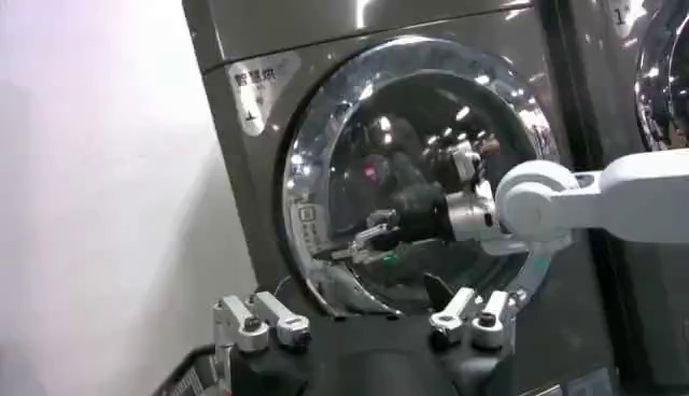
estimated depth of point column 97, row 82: 127 centimeters
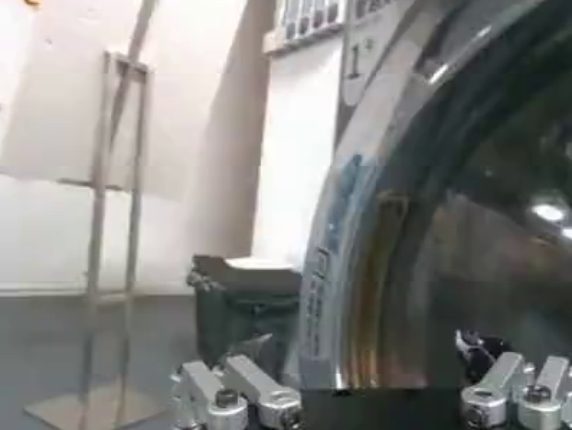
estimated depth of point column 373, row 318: 37 centimeters
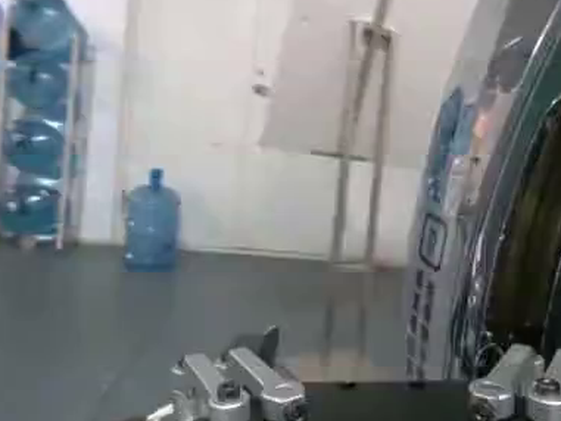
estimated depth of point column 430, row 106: 148 centimeters
